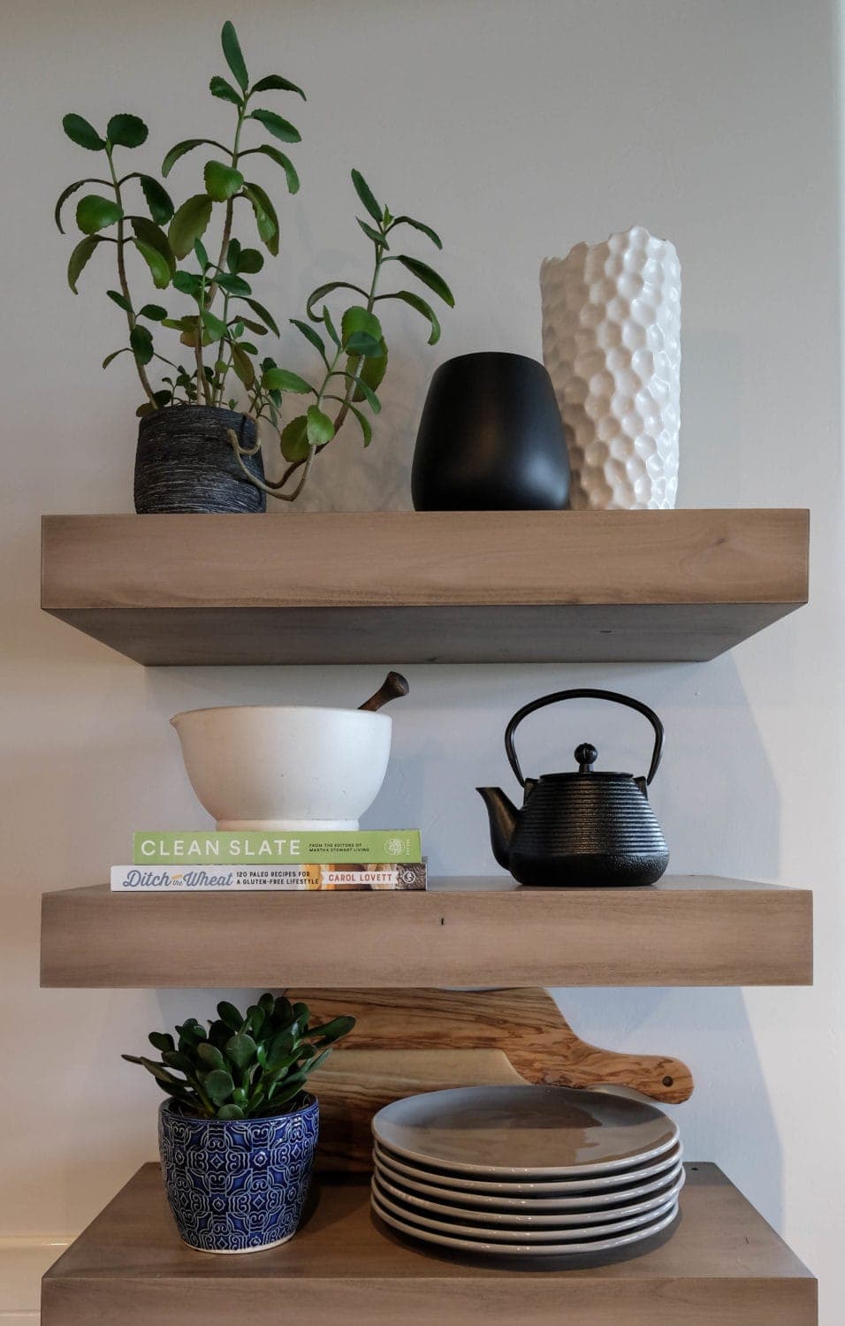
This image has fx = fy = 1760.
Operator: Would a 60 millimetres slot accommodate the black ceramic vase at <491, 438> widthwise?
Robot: No.
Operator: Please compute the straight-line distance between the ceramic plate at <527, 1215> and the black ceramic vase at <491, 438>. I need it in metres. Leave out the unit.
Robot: 0.618
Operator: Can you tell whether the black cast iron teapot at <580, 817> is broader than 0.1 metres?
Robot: Yes.
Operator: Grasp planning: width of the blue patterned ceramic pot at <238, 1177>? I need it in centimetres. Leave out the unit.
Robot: 11.9
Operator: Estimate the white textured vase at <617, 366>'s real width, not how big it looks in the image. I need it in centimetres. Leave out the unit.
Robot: 11.0
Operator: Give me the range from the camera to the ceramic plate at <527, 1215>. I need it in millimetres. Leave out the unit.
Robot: 1372
